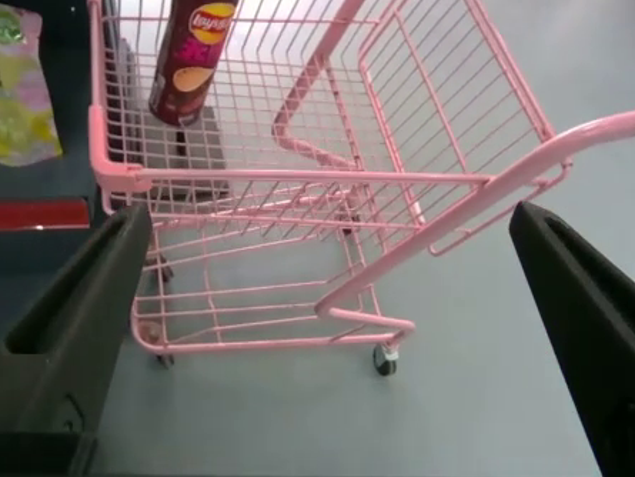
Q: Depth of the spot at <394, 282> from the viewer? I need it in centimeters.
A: 125.3 cm.
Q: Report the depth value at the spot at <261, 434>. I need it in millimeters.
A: 1011 mm.
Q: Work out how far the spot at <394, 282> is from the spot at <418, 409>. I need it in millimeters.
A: 316 mm.
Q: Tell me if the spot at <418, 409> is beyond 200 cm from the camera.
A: No.
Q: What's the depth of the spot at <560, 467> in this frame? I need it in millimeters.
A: 1132 mm.
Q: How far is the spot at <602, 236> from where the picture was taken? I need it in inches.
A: 64.0 in.
